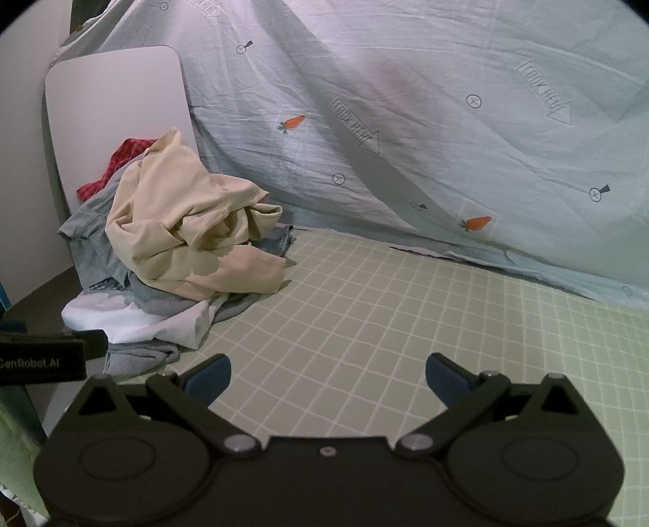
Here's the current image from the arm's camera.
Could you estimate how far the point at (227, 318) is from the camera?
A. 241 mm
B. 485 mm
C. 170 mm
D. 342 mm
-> B. 485 mm
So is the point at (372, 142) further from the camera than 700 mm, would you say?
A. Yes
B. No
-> B. No
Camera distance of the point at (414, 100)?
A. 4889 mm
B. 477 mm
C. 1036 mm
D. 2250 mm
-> B. 477 mm
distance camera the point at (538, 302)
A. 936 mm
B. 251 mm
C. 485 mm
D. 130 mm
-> C. 485 mm
